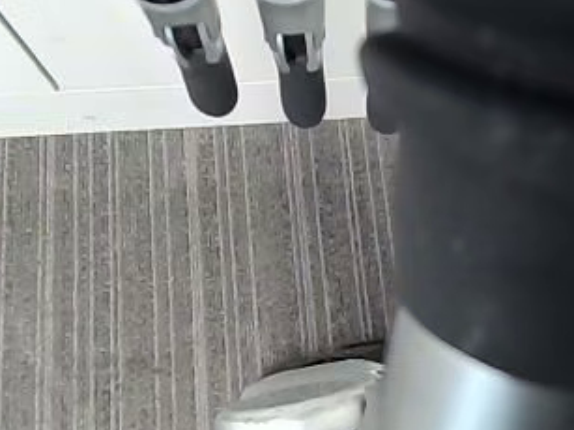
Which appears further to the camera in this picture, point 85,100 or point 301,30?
point 85,100

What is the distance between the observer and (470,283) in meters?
0.06

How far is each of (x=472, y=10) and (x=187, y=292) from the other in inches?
24.67

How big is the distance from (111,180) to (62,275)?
0.12 metres

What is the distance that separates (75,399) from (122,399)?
0.05 metres

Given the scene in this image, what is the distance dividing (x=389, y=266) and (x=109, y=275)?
0.31 meters

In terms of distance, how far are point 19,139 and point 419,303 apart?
28.47 inches

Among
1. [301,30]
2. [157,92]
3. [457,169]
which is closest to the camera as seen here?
[457,169]

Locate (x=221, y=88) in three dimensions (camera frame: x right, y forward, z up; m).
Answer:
(-0.020, 0.181, 0.040)

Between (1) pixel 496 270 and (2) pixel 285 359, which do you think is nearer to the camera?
(1) pixel 496 270

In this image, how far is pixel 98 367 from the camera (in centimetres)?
64.6

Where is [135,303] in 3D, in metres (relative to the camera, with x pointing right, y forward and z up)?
(-0.161, 0.659, -0.095)

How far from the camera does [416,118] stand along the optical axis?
0.06 meters

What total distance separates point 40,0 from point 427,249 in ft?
1.60

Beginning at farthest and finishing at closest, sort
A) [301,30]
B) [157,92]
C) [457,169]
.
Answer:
[157,92]
[301,30]
[457,169]

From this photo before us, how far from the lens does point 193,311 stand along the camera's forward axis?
2.140 ft

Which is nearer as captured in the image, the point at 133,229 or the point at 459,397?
the point at 459,397

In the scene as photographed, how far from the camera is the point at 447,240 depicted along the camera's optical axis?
0.200 ft

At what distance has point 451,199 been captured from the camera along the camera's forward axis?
58 mm

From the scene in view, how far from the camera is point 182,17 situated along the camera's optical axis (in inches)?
5.75

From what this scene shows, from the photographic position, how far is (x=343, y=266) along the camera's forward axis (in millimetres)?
652

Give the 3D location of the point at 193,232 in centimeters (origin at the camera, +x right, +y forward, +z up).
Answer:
(-10.3, 67.2, -1.9)

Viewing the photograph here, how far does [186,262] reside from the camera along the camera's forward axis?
665 millimetres
